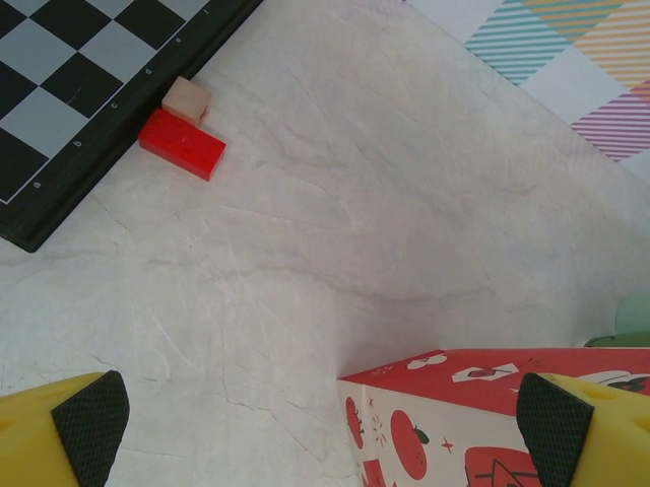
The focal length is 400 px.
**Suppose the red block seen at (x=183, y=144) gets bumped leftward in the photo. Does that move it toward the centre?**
No

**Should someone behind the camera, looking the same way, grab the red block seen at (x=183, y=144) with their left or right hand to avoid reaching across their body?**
Left

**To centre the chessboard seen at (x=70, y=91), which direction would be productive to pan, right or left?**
Left

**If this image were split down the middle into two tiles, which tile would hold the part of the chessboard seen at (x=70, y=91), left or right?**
Left

